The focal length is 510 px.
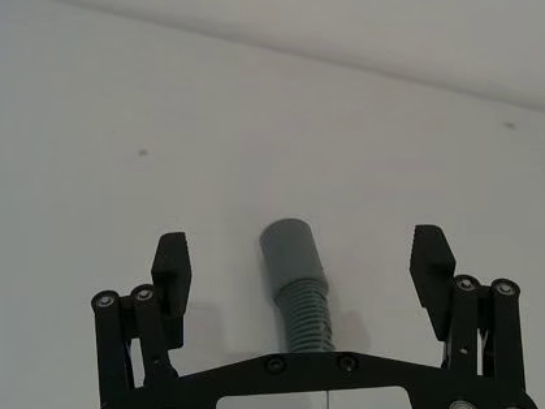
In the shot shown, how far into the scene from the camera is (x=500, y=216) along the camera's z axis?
32.8cm

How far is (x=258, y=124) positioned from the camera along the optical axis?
0.36 m

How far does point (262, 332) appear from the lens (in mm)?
258

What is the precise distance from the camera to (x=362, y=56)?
422 mm

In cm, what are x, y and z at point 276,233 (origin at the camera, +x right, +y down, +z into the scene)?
(0.2, 1.5, 27.3)

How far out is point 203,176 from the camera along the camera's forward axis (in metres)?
0.32

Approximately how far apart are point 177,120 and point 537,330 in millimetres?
259

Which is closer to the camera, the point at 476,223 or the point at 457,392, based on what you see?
the point at 457,392

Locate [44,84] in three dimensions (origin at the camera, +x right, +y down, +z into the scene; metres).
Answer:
(-0.164, -0.087, 0.368)

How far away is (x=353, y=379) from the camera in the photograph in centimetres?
11.6

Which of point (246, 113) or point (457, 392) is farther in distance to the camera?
point (246, 113)

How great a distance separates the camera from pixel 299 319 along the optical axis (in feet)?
0.78

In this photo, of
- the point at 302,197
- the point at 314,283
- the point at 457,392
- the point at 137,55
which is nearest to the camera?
the point at 457,392

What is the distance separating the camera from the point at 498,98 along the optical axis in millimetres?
419

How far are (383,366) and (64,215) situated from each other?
228 mm

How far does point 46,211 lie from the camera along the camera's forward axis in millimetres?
293

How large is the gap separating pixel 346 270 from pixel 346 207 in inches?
1.87

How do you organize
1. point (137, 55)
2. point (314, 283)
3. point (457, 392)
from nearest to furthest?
1. point (457, 392)
2. point (314, 283)
3. point (137, 55)

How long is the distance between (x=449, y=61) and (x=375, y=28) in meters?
0.07

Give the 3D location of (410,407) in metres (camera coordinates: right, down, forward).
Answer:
(0.030, 0.044, 0.110)

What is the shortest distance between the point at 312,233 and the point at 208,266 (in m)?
0.07

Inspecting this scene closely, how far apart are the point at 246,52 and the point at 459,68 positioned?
175 mm

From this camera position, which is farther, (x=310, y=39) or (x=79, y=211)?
(x=310, y=39)
